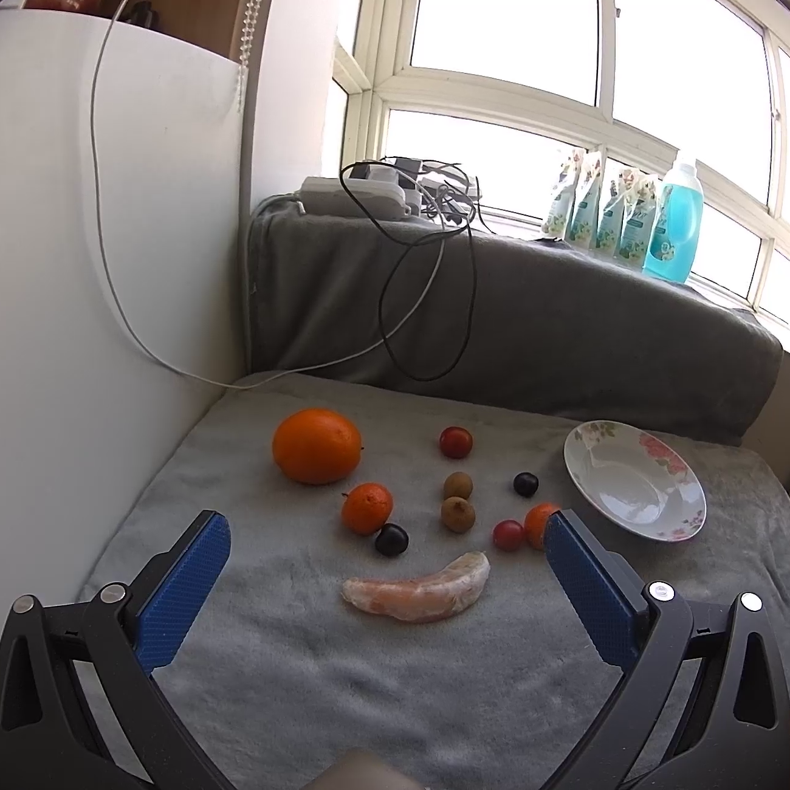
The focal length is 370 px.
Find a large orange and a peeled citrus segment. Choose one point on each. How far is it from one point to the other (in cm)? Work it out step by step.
Large orange: at (315, 445), depth ≈ 29.2 cm
Peeled citrus segment: at (437, 596), depth ≈ 21.2 cm
Gap across the image ≈ 12.5 cm
Depth gap = 29.2 − 21.2 = 8.0 cm
Distance = √(gap across the image² + depth gap²) = √(12.5² + 8.0²) = 14.8 cm
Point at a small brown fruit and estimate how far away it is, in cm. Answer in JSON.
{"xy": [457, 514], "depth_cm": 28.0}
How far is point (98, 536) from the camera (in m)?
0.213
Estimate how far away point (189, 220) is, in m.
0.285
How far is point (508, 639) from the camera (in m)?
0.203
